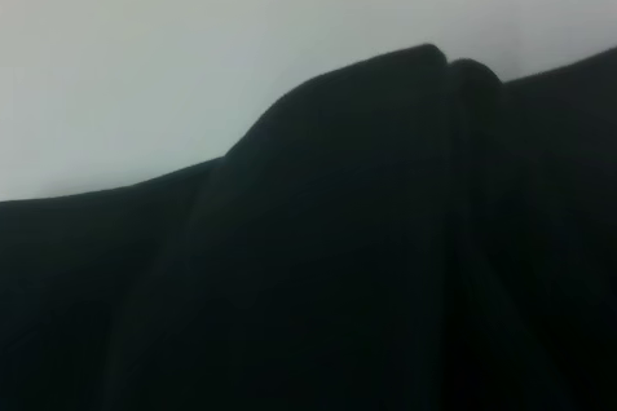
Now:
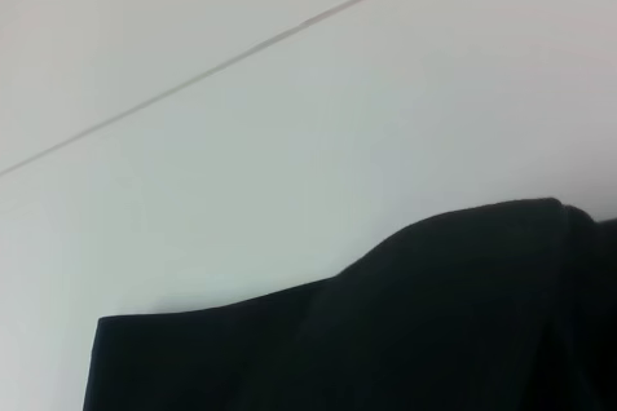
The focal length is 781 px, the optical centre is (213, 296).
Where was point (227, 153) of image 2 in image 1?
[116, 22]
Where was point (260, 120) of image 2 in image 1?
out of view
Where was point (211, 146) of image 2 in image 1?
[99, 16]
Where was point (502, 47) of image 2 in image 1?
out of view
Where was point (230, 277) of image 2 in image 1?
[121, 161]
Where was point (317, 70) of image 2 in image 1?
out of view
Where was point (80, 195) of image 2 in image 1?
out of view
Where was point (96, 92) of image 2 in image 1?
out of view
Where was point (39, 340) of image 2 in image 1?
out of view
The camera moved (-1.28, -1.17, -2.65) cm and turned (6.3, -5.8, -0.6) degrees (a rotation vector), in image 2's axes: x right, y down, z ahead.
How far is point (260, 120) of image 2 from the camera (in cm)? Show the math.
In image 1: out of view, so can't triangulate
Depth ≈ 39.1 cm
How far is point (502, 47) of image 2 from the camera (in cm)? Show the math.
In image 1: out of view, so can't triangulate
Depth ≈ 30.2 cm
